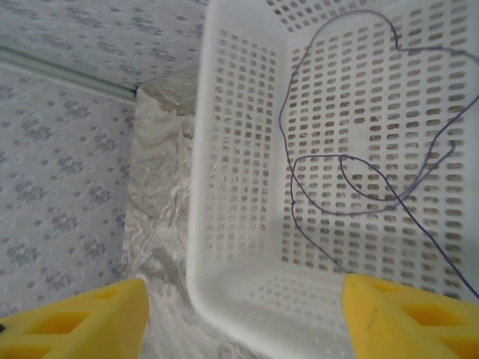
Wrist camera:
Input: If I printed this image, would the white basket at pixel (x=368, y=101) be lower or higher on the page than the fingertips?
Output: higher
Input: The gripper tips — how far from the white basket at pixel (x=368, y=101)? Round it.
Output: ~10 inches
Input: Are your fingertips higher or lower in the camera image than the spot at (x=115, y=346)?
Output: higher
